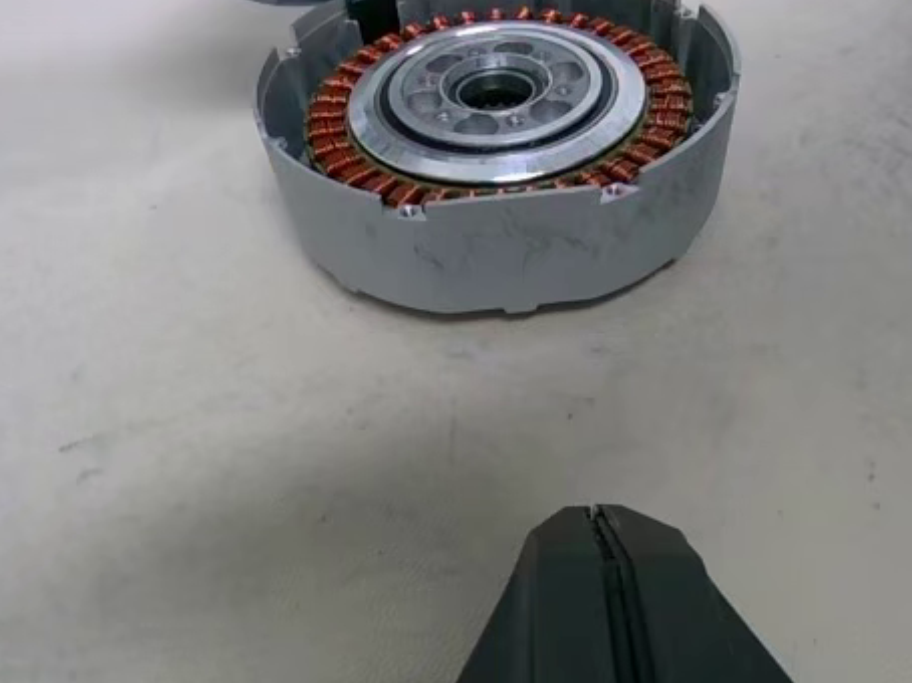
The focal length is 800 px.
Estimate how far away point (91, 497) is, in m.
0.13
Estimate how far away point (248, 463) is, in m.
0.14
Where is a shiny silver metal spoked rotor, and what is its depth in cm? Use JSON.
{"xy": [515, 101], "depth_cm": 16.3}
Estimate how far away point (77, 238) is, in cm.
17.6
